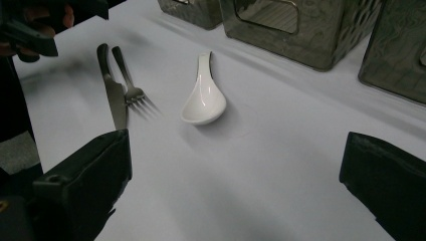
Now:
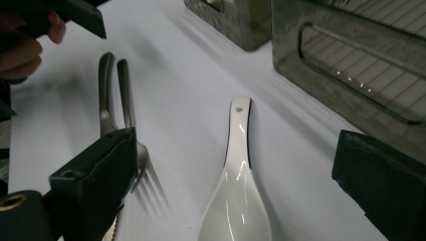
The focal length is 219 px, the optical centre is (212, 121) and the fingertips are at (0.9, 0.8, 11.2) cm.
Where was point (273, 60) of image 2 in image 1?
[225, 30]
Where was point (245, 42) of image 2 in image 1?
[206, 23]
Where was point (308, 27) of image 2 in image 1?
out of view
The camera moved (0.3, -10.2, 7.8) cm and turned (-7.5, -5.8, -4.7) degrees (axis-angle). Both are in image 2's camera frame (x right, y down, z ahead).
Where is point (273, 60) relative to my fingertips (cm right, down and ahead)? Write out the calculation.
Match in image 1: (225, 30)
Lens distortion: small
Corrected for the turn = (225, 30) rotated by (7.5, 5.8, 4.7) degrees = (258, -5)
Shift in y = -5 − 60 = -65 px
Pixels from centre = -5 − 121 = -126 px
Depth = (focal length × move down − pixels from centre × move ahead) ÷ shift = (219 × (-10.2) − (-126) × 7.8) ÷ (-65) = (-2233.8 − (-982.8)) ÷ (-65) = -1251 ÷ (-65) = 19.2 cm
Right of the camera = (x − centre x) × depth ÷ focal length = (273 − 212) × 19.2 ÷ 219 = 5.3 cm
Down from the camera = (y − centre y) × depth ÷ focal length = (60 − 121) × 19.2 ÷ 219 = -5.3 cm
Offset = (right, down, depth) − fingertips = (5.3, -5.3, 19.2) − (0.9, 0.8, 11.2) = (4.4, -6.1, 8.0) cm
Between the fingers? no
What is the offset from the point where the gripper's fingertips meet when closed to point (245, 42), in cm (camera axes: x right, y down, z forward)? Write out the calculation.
Match in image 1: (206, 23)
Lens distortion: small
Corrected for the turn = (206, 23) rotated by (7.5, 5.8, 4.7) degrees = (238, -14)
Shift in y = -14 − 42 = -56 px
Pixels from centre = -14 − 121 = -135 px
Depth = (focal length × move down − pixels from centre × move ahead) ÷ shift = (219 × (-10.2) − (-135) × 7.8) ÷ (-56) = (-2233.8 − (-1053)) ÷ (-56) = -1180.8 ÷ (-56) = 21.1 cm
Right of the camera = (x − centre x) × depth ÷ focal length = (245 − 212) × 21.1 ÷ 219 = 3.2 cm
Down from the camera = (y − centre y) × depth ÷ focal length = (42 − 121) × 21.1 ÷ 219 = -7.6 cm
Offset = (right, down, depth) − fingertips = (3.2, -7.6, 21.1) − (0.9, 0.8, 11.2) = (2.3, -8.4, 9.9) cm
Between the fingers? no
